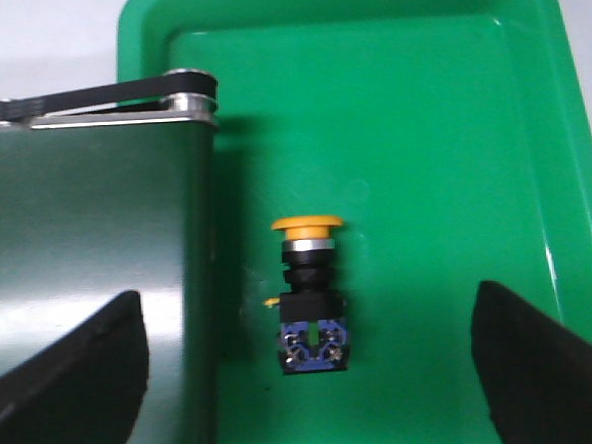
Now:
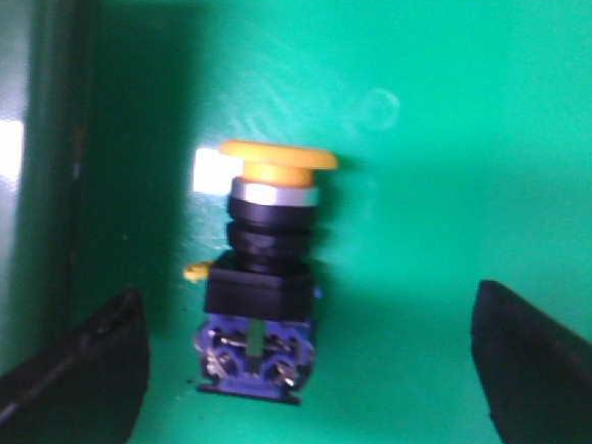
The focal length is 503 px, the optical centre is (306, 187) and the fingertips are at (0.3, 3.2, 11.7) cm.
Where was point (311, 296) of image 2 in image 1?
[341, 304]
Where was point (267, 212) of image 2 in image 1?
[308, 254]
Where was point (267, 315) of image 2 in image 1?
[318, 316]
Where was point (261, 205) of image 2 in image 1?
[304, 251]
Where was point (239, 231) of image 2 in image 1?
[293, 270]
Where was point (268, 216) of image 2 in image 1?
[309, 257]
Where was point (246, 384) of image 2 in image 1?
[312, 364]
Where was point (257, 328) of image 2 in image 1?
[314, 327]
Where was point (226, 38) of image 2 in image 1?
[262, 166]
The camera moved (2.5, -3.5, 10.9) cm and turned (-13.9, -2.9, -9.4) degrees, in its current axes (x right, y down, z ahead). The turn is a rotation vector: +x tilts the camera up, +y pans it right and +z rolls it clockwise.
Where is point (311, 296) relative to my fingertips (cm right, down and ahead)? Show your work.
Same point in image 1: (341, 304)
Lens distortion: small
Without the rotation = (341, 304) rotated by (13.9, 2.9, 9.4) degrees = (356, 187)
Shift in y = 187 - 296 = -109 px
Pixels from centre = 187 - 187 = 0 px
Depth = (focal length * move down - pixels from centre * move ahead) / shift = (503 * (-3.5) - 0 * 10.9) / (-109) = (-1760.5 - 0) / (-109) = -1760.5 / (-109) = 16.2 cm
Right of the camera = (x - centre x) * depth / focal length = (311 - 306) * 16.2 / 503 = 0.2 cm
Down from the camera = (y - centre y) * depth / focal length = (296 - 187) * 16.2 / 503 = 3.5 cm
Offset = (right, down, depth) - fingertips = (0.2, 3.5, 16.2) - (0.3, 3.2, 11.7) = (-0.1, 0.3, 4.5) cm
Between the fingers? no
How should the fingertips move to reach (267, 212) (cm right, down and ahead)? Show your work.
Same point in image 1: (308, 254)
Lens distortion: small
Without the rotation = (308, 254) rotated by (13.9, 2.9, 9.4) degrees = (333, 133)
Shift in y = 133 - 212 = -79 px
Pixels from centre = 133 - 187 = -54 px
Depth = (focal length * move down - pixels from centre * move ahead) / shift = (503 * (-3.5) - (-54) * 10.9) / (-79) = (-1760.5 - (-588.6)) / (-79) = -1171.9 / (-79) = 14.8 cm
Right of the camera = (x - centre x) * depth / focal length = (267 - 306) * 14.8 / 503 = -1.1 cm
Down from the camera = (y - centre y) * depth / focal length = (212 - 187) * 14.8 / 503 = 0.7 cm
Offset = (right, down, depth) - fingertips = (-1.1, 0.7, 14.8) - (0.3, 3.2, 11.7) = (-1.4, -2.5, 3.1) cm
Between the fingers? no
